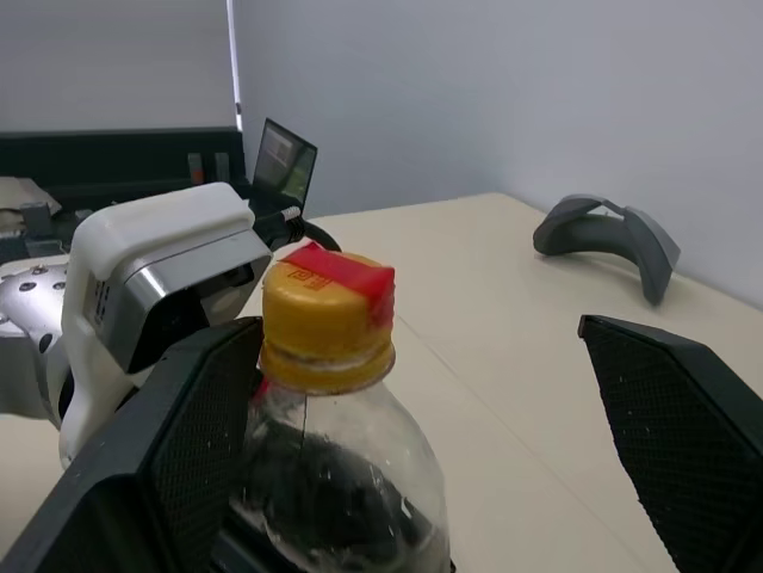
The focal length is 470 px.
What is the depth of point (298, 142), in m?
0.809
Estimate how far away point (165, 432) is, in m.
0.060
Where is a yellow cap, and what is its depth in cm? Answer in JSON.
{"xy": [327, 343], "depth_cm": 9.1}
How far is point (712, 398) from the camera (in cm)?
6.5
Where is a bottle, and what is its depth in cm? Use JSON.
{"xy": [340, 522], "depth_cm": 11.1}
